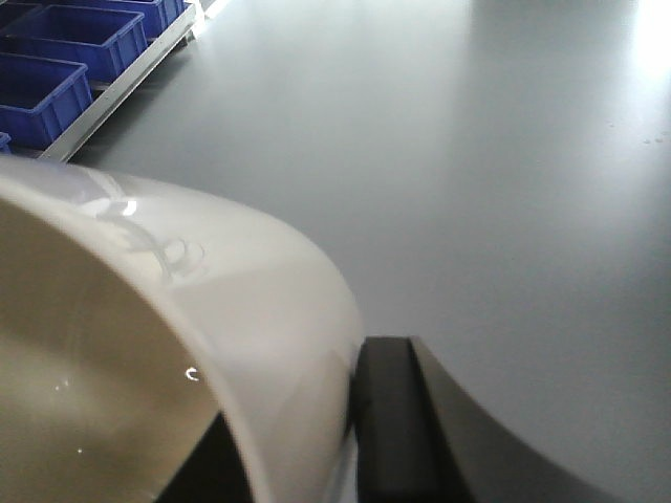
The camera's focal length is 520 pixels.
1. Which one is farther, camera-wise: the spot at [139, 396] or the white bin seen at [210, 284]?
The spot at [139, 396]
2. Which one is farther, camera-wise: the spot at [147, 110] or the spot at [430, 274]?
The spot at [147, 110]
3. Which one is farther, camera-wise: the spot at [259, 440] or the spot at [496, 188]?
The spot at [496, 188]
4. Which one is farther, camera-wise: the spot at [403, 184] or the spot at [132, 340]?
The spot at [403, 184]
